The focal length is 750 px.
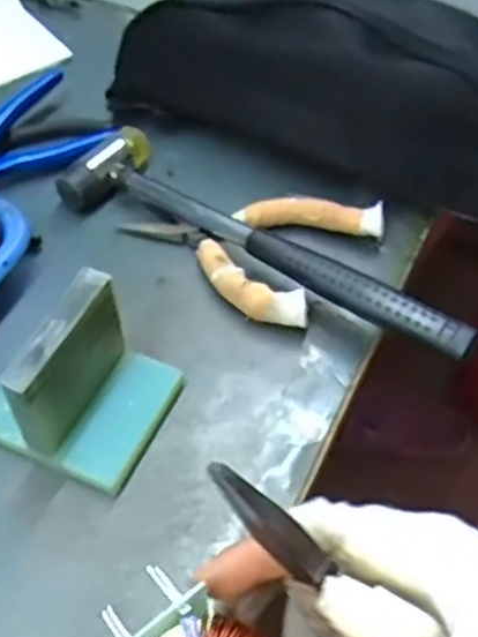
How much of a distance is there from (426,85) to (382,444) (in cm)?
84.4

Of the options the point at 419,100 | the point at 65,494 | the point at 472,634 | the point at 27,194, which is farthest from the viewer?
the point at 27,194

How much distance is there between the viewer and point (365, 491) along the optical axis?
3.856ft

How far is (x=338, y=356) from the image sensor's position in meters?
0.385

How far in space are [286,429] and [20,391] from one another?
4.88 inches

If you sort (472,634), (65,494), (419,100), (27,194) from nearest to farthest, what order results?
(472,634) < (65,494) < (419,100) < (27,194)

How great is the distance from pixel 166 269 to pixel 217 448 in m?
0.113

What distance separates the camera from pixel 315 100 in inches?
16.93

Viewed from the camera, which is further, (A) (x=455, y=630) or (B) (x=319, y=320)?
(B) (x=319, y=320)

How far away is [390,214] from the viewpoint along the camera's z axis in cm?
43.3

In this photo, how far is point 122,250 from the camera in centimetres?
42.6

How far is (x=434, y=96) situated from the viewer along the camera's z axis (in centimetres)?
39.4

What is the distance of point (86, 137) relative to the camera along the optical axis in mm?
469

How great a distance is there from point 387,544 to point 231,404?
0.137 meters

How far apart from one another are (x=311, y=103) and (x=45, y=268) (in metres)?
0.179

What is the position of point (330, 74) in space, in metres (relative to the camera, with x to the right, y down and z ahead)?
(0.052, -0.138, 0.416)

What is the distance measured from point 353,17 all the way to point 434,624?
306 millimetres

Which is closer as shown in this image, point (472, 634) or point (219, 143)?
point (472, 634)

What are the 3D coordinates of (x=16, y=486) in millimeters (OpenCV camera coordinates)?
(-98, 74, 339)

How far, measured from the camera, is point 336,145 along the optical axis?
17.29 inches

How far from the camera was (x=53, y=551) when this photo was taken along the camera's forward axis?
322 millimetres

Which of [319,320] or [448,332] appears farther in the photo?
[319,320]

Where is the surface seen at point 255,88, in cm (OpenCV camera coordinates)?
(1.0, -13.8, 44.3)
